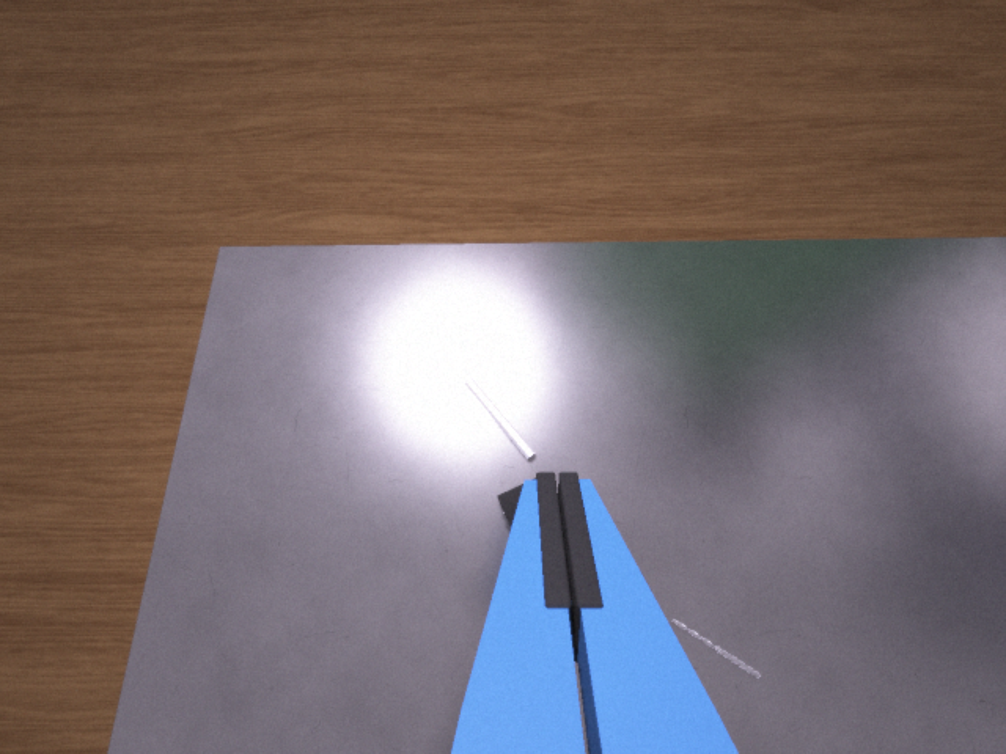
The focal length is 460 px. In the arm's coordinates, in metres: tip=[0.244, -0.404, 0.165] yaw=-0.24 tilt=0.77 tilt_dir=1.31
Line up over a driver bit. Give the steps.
Driver bit: pixel (500, 418)
Where the gripper would land if lowered vertically: (528, 516)
Offset right in the picture ≈ -0.020 m
Offset up in the picture ≈ 0.076 m
Picture right, in the arm's axes = (cos(yaw), sin(yaw)) = (cos(-0.24), sin(-0.24)) = (0.971, -0.238)
Picture up, in the arm's axes = (-sin(yaw), cos(yaw)) = (0.238, 0.971)
Move = offset right * picture right + offset up * picture up = -0.020 * (0.971, -0.238) + 0.076 * (0.238, 0.971) = (-0.001, 0.079) m
New position = tip + move = (0.244, -0.404) + (-0.001, 0.079) = (0.243, -0.325) m
Distance to move = sqrt((-0.001)^2 + 0.079^2) = 0.079 m
Lined up before the move (within 0.02 m)? 0.079 >= 0.02, so no
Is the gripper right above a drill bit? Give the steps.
Drill bit: pixel (719, 649)
Where the gripper would land if lowered vertically: (528, 516)
Offset right in the picture ≈ 0.130 m
Offset up in the picture ≈ -0.087 m
Picture right, in the arm's axes = (cos(yaw), sin(yaw)) = (cos(-0.24), sin(-0.24)) = (0.971, -0.238)
Picture up, in the arm's axes = (-sin(yaw), cos(yaw)) = (0.238, 0.971)
Move = offset right * picture right + offset up * picture up = 0.130 * (0.971, -0.238) + (-0.087) * (0.238, 0.971) = (0.106, -0.115) m
New position = tip + move = (0.244, -0.404) + (0.106, -0.115) = (0.350, -0.519) m
Distance to move = sqrt(0.106^2 + (-0.115)^2) = 0.156 m
Lined up (within 0.02 m)? 0.156 >= 0.02, so no
